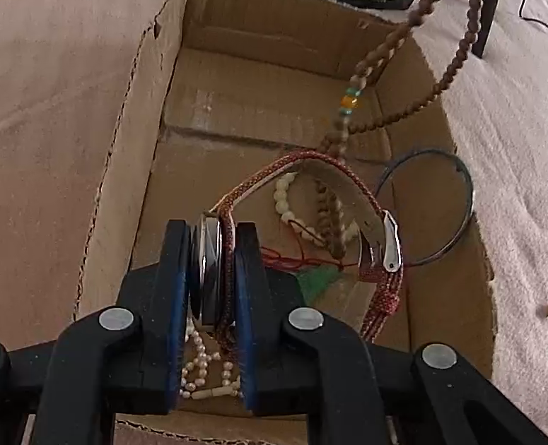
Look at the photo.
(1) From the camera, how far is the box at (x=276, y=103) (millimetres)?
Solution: 286 millimetres
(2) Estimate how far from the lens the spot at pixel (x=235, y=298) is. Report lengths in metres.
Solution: 0.099 metres
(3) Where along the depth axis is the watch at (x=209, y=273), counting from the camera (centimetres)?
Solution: 10.6 centimetres
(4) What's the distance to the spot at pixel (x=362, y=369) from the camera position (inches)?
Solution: 2.9 inches
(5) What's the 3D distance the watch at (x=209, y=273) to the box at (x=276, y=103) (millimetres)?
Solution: 203 millimetres
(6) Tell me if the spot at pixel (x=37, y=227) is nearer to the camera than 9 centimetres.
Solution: No
